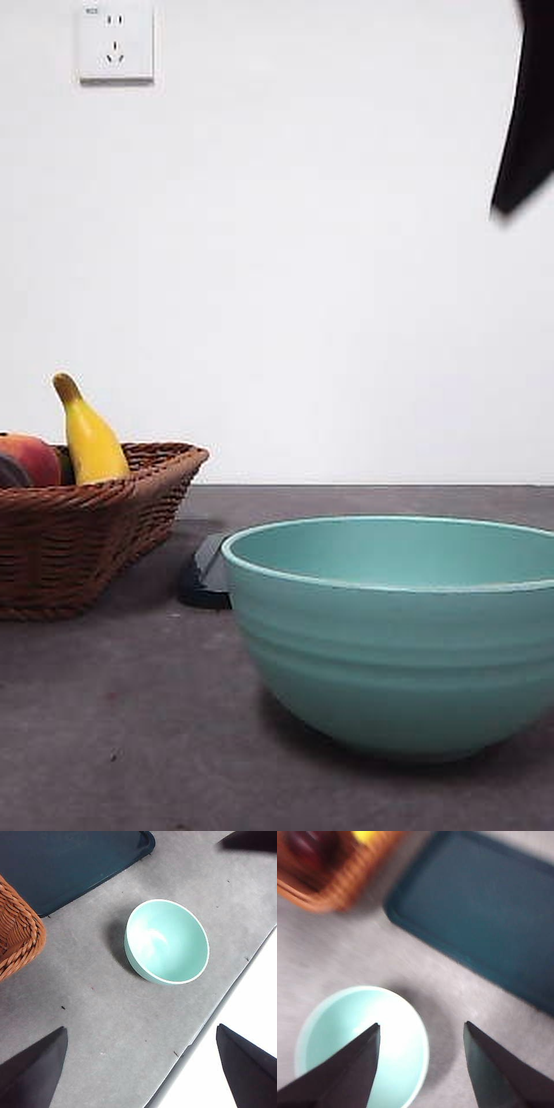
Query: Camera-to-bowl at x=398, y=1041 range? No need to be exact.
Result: That's 0.28 metres.
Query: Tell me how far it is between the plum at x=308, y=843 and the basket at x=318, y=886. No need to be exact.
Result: Around 0.05 metres, point to point.
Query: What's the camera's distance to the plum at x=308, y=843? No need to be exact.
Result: It's about 0.32 metres away.
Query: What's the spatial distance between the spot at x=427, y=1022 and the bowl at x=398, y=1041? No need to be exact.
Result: Best guess: 0.04 metres.
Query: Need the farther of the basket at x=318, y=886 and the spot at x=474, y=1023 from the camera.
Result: I'd go with the basket at x=318, y=886.
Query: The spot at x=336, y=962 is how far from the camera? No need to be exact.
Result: Roughly 0.32 metres from the viewpoint.
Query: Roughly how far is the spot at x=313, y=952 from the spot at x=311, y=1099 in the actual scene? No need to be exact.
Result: Around 0.29 metres.
